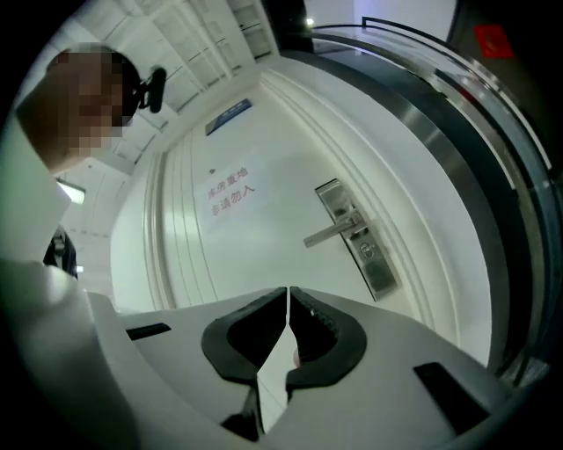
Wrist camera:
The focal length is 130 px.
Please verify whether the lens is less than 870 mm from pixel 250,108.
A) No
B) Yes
B)
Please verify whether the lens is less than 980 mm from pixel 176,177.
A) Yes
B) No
A)
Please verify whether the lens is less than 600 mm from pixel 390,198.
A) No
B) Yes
B)
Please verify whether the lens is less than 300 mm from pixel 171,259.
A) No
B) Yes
A)
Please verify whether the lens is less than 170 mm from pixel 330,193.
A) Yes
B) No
B)
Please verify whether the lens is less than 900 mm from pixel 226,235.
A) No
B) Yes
B)
